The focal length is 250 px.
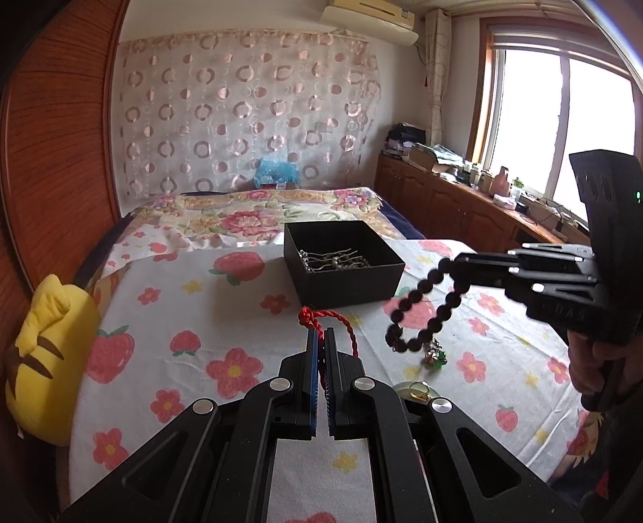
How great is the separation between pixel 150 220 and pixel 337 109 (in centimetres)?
170.6

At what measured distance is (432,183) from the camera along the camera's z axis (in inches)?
63.00

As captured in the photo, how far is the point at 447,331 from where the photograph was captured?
28.1cm

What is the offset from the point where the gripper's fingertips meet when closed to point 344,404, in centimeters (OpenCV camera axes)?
(0.8, 0.7, -5.9)

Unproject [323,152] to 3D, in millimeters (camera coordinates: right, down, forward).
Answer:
(17, -1063, 1983)

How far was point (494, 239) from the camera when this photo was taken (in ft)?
3.849

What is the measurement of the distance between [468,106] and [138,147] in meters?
2.741

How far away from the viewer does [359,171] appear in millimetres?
2178

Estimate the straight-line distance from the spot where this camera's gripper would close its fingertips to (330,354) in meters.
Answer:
0.032

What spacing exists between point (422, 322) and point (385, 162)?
7.057 ft

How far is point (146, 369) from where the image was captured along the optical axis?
18.8 cm

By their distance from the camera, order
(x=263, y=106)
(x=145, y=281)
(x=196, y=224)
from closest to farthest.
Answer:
(x=145, y=281)
(x=196, y=224)
(x=263, y=106)

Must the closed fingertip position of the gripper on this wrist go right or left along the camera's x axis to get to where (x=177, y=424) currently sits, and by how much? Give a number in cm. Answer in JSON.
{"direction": "left", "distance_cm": 4.2}

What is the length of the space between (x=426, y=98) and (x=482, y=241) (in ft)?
4.954

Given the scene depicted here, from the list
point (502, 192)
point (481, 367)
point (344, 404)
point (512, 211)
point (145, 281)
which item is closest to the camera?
point (344, 404)

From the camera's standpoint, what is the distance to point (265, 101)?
1598 millimetres

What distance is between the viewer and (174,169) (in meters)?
1.653

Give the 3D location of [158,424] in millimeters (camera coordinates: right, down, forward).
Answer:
(-140, 129, 148)

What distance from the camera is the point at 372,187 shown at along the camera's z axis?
233.3cm

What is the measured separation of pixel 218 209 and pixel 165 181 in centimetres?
101.6

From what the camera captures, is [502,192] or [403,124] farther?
[403,124]

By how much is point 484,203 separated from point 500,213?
13.3 cm

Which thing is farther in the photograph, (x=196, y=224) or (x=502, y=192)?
(x=502, y=192)

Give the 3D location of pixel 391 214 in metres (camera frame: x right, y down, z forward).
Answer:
(0.398, -0.340, 1.345)

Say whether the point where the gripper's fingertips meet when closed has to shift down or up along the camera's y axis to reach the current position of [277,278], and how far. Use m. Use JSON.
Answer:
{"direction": "up", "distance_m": 0.028}

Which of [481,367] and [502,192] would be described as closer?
[481,367]

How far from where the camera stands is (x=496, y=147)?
4.883ft
